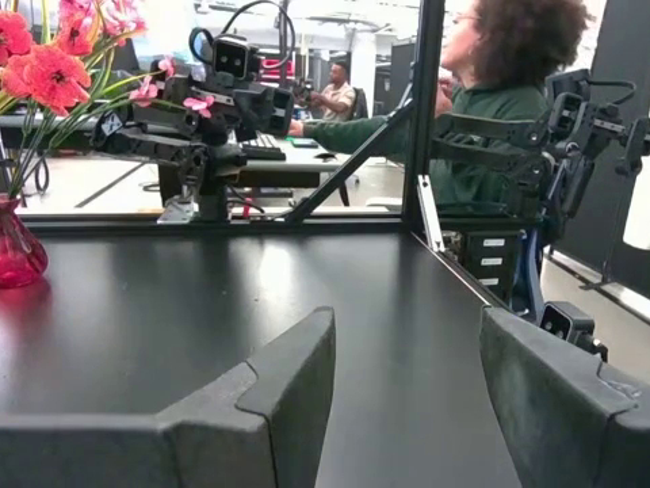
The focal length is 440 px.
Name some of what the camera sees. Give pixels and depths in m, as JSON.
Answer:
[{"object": "person", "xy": [501, 95], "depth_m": 0.950}]

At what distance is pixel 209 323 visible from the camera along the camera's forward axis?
1.563 feet

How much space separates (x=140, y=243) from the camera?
70.5 centimetres

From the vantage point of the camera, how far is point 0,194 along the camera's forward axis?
1.794 feet

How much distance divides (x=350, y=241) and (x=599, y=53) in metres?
3.093

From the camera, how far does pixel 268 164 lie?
1.115 m

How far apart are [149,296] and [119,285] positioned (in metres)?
0.054

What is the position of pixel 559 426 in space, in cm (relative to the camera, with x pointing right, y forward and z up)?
(3.8, 6.6, -2.9)

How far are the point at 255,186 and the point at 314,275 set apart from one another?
562 millimetres

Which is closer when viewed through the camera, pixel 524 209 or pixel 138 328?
pixel 138 328

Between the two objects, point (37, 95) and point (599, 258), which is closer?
point (37, 95)

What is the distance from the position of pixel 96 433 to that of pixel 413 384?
0.372 m

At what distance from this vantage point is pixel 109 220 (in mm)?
768

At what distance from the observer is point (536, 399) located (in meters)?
0.073

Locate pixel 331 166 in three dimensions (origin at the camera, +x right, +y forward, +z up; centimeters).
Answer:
(1.9, 114.1, 20.1)

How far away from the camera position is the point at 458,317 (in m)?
0.492

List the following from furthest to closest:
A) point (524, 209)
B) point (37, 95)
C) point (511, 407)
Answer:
1. point (524, 209)
2. point (37, 95)
3. point (511, 407)

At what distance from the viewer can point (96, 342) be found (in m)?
0.440
